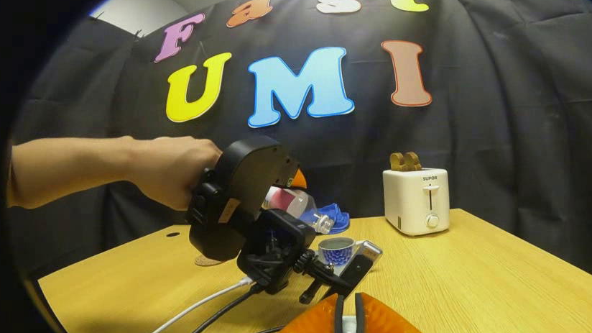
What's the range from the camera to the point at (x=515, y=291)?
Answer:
14.3 cm.
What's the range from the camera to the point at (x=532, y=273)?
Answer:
15.8 cm.
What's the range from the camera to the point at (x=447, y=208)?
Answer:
42.6 cm.
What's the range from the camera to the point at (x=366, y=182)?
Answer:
69.4 cm.
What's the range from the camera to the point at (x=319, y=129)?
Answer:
73.4 cm.
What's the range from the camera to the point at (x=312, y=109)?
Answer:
74.2 cm.
